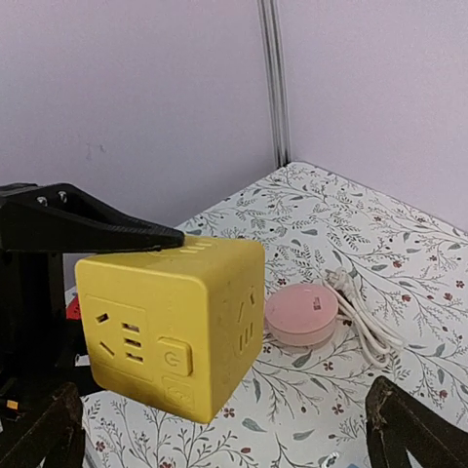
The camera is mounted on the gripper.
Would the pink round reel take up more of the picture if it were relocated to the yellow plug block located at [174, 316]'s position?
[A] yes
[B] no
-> A
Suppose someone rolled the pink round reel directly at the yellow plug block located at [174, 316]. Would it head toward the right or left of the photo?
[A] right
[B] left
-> B
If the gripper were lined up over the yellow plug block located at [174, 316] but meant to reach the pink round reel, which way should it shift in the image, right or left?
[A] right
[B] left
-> A
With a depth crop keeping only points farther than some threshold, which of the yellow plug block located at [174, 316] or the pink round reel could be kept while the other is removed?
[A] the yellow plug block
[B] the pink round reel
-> B
